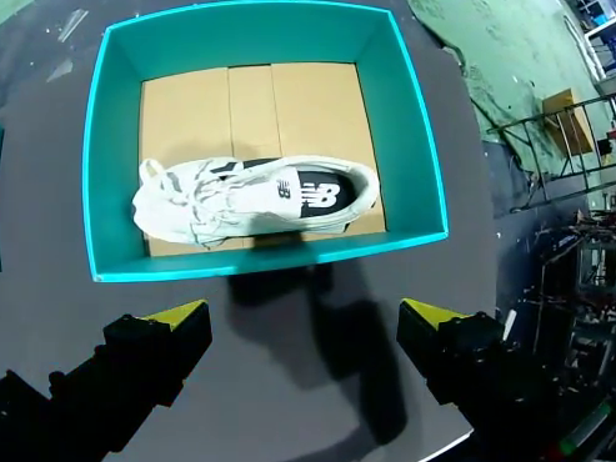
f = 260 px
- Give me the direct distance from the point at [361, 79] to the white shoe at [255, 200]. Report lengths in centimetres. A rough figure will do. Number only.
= 28
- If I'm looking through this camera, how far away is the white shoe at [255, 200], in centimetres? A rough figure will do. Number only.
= 26
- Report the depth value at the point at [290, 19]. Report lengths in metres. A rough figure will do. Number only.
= 0.25
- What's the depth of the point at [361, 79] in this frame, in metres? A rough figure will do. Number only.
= 0.37
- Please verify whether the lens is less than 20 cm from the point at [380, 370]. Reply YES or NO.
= NO.
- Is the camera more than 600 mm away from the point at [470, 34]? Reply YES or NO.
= YES.
